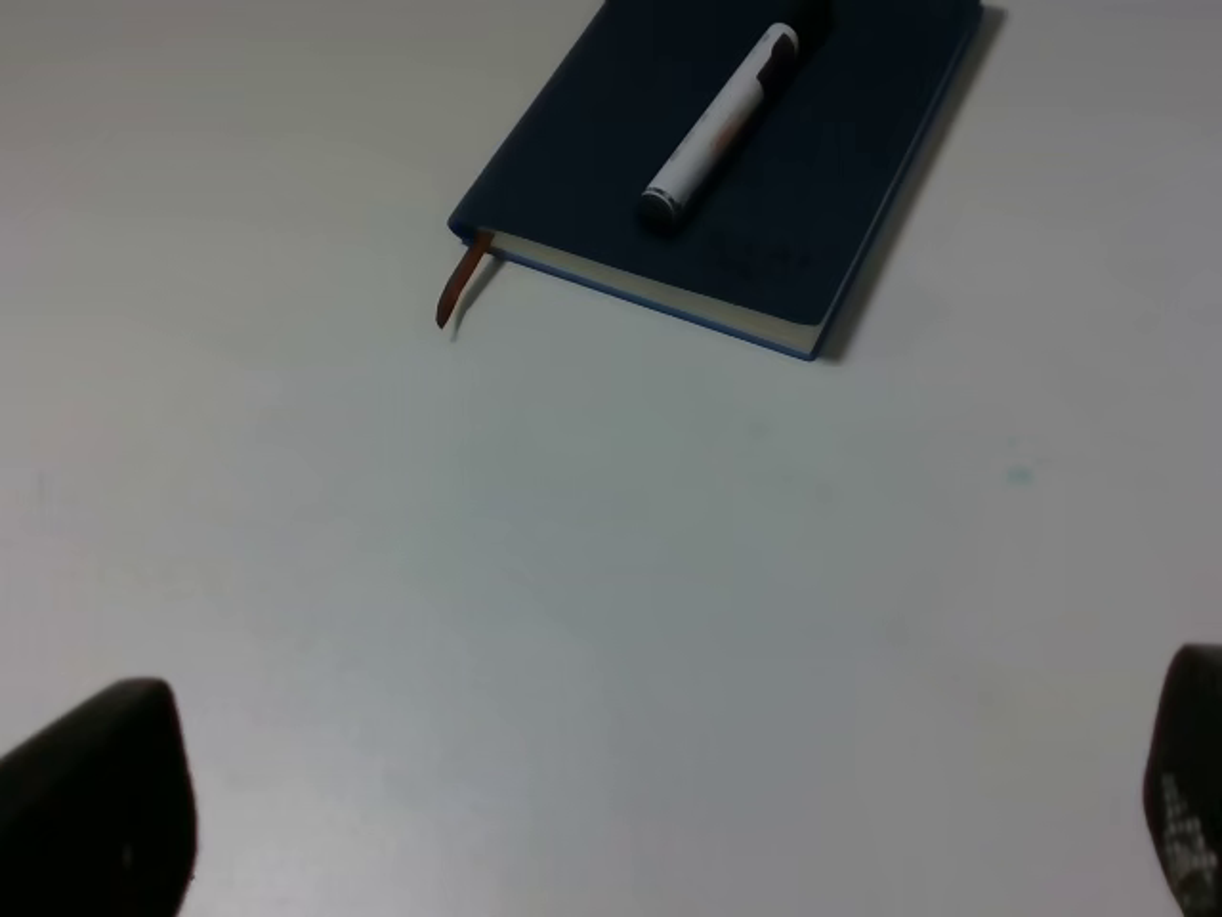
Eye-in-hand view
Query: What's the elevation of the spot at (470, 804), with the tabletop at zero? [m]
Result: around 0.000 metres
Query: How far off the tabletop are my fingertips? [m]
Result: around 0.219 metres
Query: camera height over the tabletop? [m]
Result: around 0.340 metres
